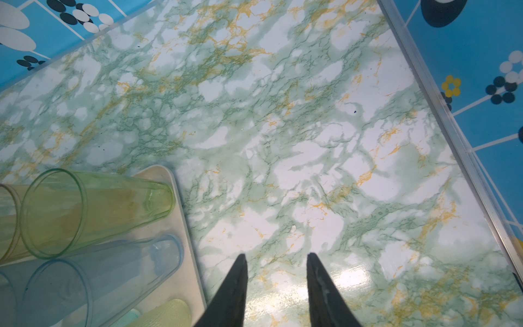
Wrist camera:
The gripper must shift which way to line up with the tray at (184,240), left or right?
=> left
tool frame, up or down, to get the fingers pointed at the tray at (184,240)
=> down
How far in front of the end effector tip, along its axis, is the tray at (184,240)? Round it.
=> 15 cm
